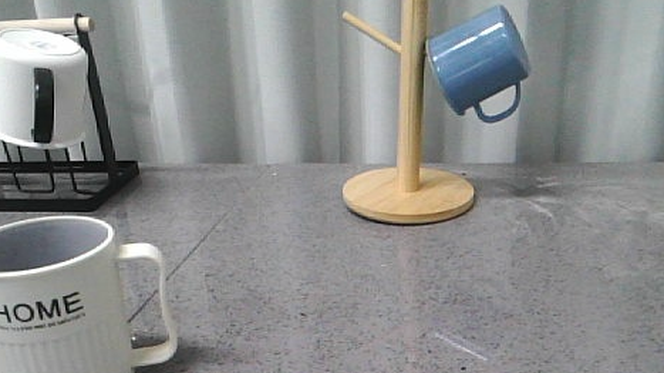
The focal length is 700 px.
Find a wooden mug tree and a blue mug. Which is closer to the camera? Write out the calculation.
Wooden mug tree: pixel (404, 195), depth ≈ 66.7 cm
Blue mug: pixel (477, 60), depth ≈ 58.3 cm
Compare the depths: 58.3 < 66.7
Closer to the camera: blue mug
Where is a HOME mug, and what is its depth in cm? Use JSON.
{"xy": [41, 281], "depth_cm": 35.3}
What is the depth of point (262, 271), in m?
0.564
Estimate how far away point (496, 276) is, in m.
0.532
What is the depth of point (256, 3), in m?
0.751
